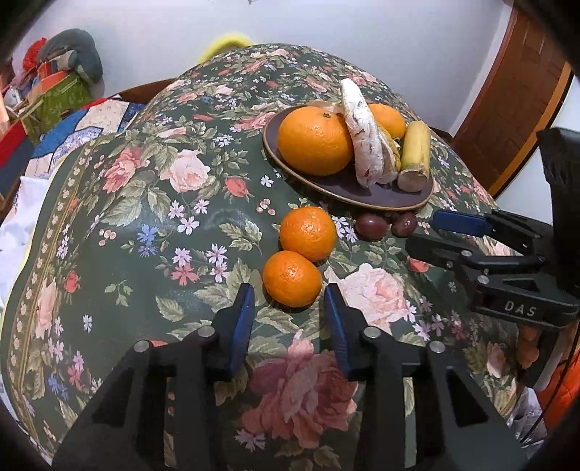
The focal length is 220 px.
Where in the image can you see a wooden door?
(515, 94)

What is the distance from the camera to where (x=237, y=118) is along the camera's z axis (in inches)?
9.99

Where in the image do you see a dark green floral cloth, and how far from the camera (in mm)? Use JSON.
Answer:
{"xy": [163, 217], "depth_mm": 139}

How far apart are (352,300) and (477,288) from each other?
7.8 cm

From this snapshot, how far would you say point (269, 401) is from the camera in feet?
0.28

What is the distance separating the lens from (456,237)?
0.594 ft

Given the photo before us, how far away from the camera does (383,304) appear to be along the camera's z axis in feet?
0.44

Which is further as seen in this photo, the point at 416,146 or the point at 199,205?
the point at 416,146

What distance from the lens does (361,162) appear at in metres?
0.16

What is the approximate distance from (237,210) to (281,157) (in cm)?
6.5

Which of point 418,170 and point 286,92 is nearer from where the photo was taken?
point 418,170

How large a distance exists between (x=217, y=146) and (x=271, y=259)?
0.453 feet

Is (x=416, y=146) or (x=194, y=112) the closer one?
(x=416, y=146)

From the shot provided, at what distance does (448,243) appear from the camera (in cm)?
11.8

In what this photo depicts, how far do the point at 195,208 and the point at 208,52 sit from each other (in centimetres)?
135.6

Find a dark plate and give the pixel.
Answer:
(348, 194)

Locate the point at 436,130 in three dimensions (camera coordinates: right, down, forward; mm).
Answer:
(1471, -1041, 1728)

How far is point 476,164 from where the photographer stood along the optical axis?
144.6 cm

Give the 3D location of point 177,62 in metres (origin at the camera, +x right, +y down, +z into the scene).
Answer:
(-0.680, -1.033, 0.911)

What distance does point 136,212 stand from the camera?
0.13 m
